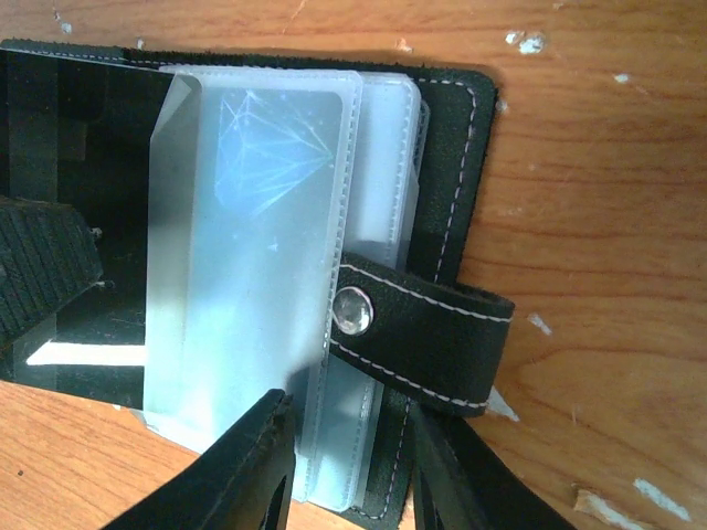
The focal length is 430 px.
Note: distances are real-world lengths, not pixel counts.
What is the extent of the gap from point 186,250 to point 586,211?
0.09 meters

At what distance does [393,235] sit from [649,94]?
5.1cm

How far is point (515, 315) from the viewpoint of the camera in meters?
0.09

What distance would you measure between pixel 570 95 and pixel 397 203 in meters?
0.04

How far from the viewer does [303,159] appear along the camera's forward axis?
0.09m

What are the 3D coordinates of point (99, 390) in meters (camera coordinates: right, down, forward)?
(-0.069, 0.035, 0.117)

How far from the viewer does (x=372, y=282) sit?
0.08 metres

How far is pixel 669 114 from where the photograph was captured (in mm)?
74

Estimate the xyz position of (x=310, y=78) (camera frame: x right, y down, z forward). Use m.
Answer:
(-0.008, -0.036, 0.084)

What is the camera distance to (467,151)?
0.08 metres

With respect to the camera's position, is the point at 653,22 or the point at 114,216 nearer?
the point at 653,22

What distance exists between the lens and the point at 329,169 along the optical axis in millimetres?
85

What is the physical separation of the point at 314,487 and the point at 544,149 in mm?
88

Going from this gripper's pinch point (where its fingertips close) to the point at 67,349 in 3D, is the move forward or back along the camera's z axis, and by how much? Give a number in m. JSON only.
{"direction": "forward", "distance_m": 0.021}

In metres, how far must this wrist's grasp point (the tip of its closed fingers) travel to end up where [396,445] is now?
0.01

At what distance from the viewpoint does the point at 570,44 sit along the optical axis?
0.08 metres

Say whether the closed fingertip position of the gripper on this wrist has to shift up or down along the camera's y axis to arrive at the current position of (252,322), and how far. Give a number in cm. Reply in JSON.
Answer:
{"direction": "up", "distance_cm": 1.9}

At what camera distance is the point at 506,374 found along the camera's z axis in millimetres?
90

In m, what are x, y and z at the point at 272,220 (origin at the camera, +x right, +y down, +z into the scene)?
(-0.017, -0.009, 0.092)

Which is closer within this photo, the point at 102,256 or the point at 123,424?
the point at 102,256

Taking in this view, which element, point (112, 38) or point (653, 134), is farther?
point (112, 38)

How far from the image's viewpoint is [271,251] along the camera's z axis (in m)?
0.09

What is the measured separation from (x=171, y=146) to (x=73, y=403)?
10.5cm

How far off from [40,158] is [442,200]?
0.314 ft

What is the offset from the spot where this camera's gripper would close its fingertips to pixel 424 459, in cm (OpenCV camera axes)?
(1.2, 0.6, -1.2)

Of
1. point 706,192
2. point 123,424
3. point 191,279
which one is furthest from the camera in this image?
point 123,424

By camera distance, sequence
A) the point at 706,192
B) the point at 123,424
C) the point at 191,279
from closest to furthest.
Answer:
the point at 706,192
the point at 191,279
the point at 123,424
